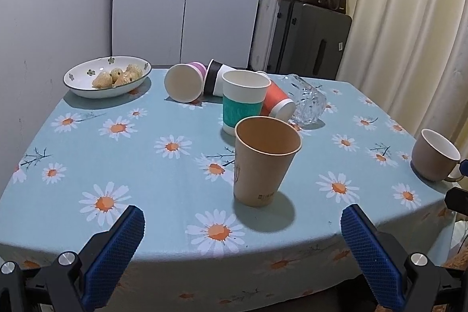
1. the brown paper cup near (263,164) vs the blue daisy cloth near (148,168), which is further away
the blue daisy cloth
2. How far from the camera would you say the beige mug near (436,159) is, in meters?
0.341 meters
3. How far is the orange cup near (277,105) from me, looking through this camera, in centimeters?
41.5 centimeters
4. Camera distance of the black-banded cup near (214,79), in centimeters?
46.6 centimeters
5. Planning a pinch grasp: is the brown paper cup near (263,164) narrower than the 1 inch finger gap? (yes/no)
no
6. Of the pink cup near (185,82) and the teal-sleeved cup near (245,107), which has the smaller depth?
the teal-sleeved cup
